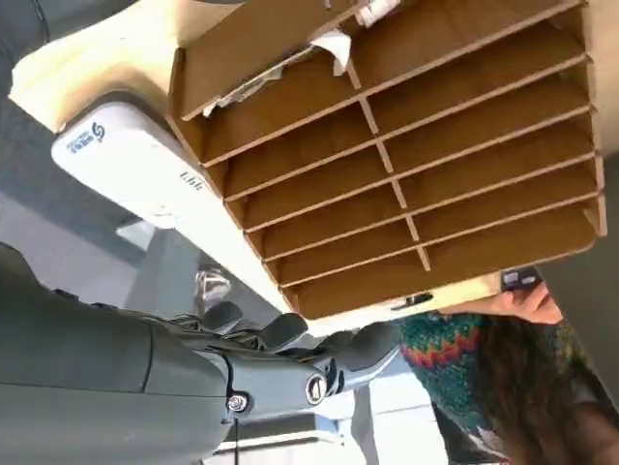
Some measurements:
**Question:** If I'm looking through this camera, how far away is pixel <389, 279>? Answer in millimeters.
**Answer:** approx. 285 mm

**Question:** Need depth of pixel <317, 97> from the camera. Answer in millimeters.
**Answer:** approx. 223 mm

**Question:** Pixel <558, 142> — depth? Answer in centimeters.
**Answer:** approx. 23.4 cm

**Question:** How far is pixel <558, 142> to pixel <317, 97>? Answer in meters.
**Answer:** approx. 0.131 m

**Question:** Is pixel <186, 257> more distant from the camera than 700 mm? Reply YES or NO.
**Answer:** YES

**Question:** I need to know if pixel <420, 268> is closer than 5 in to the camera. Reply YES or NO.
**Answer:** NO

